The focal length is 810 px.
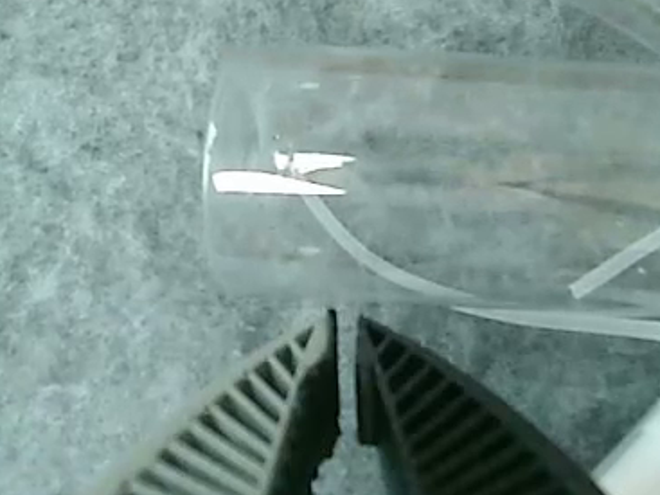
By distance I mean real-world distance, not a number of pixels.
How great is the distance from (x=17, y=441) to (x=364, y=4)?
0.112m

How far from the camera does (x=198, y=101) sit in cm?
17.2

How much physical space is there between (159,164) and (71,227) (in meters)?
0.022

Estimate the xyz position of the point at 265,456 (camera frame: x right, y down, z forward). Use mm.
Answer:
(-8, 26, 102)

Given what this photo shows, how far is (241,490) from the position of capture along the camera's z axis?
9.6 centimetres

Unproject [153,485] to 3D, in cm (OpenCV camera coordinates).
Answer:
(-2.1, 2.8, 9.9)

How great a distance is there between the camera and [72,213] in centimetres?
17.5

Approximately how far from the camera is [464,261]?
0.498 ft

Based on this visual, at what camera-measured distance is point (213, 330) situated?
0.165 meters

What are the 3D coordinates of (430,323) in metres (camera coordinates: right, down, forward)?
(0.020, 0.015, 0.161)

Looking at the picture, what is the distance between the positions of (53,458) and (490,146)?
0.345 ft

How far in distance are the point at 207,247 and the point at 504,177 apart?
0.199ft

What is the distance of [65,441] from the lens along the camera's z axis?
16.8 cm

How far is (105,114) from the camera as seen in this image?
177mm

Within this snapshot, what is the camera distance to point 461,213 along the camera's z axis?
0.494 ft

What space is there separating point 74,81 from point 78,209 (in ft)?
0.092

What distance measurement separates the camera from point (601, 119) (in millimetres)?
146

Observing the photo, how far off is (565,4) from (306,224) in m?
0.068

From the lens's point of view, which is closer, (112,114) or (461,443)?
(461,443)

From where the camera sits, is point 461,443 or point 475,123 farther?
point 475,123
